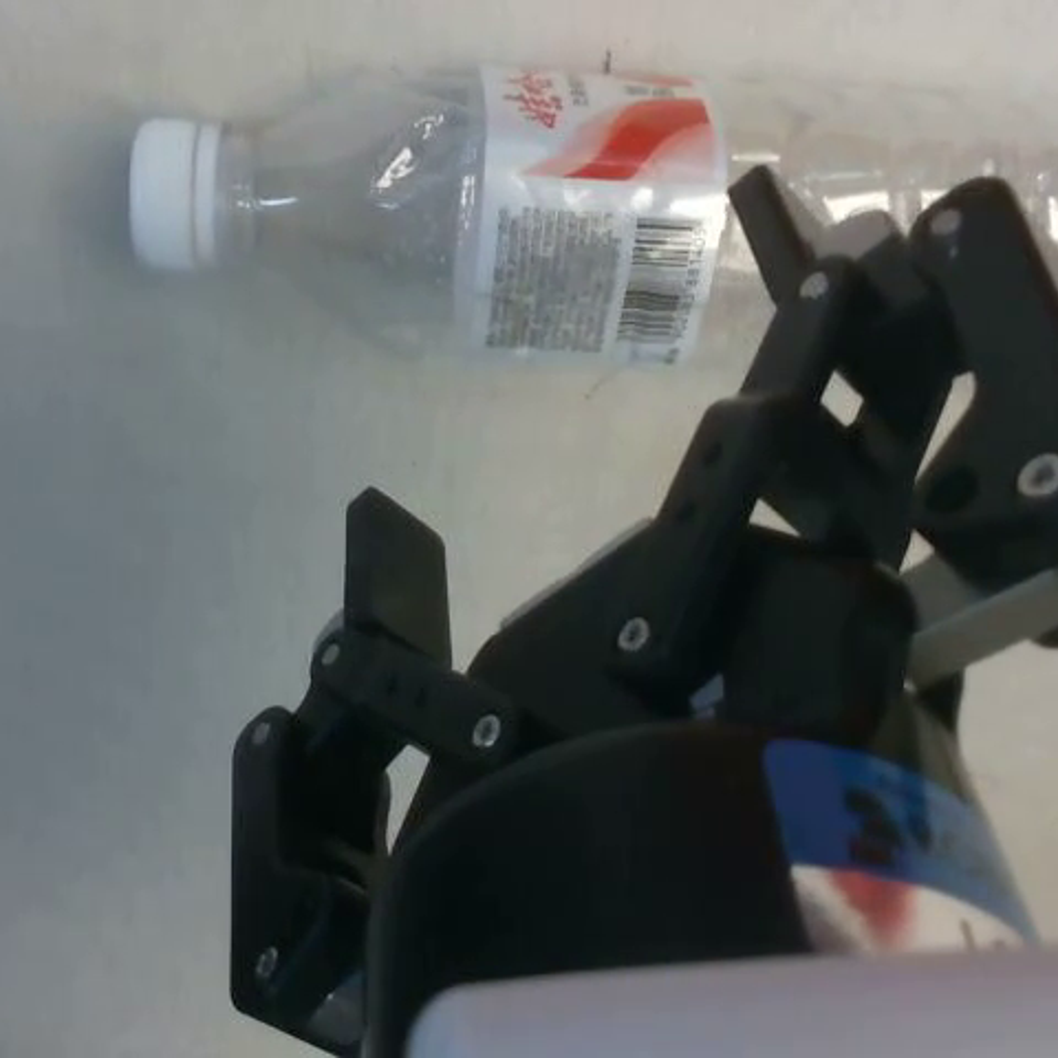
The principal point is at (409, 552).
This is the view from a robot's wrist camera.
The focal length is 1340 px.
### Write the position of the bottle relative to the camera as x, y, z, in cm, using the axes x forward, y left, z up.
26.8, -1.5, 6.8

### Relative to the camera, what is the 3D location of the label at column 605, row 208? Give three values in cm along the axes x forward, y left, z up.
26.7, -3.9, 6.8

